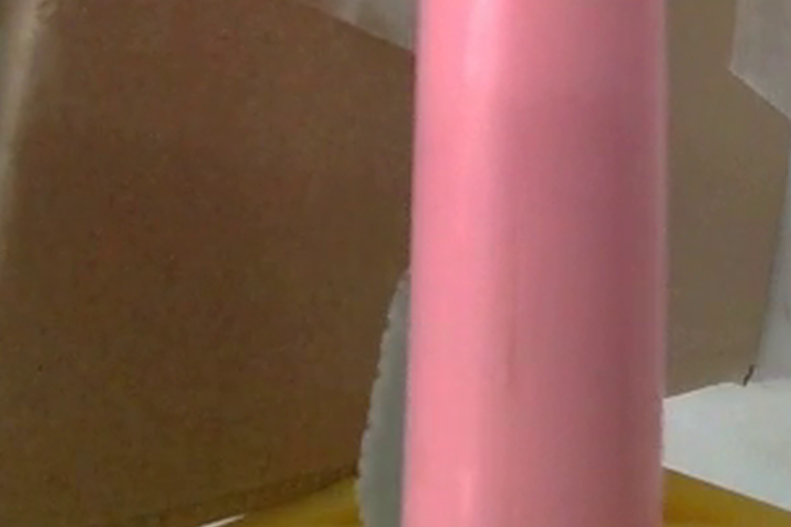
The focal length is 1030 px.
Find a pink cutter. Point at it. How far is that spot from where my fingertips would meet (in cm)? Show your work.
Where the fingertips would meet: at (502, 513), depth ≈ 9.3 cm
Pink cutter: at (535, 140), depth ≈ 5.2 cm
Ahead = object depth - fingertip depth = 5.2 - 9.3 = -4.1 cm
Right of the fingertips ≈ 0.1 cm
Down from the fingertips ≈ -3.4 cm
Distance = √(ahead² + right² + down²) = √((-4.1)² + 0.1² + (-3.4)²) = 5.3 cm
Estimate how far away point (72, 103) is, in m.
0.067
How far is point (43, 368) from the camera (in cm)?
6.8
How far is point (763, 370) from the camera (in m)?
0.193
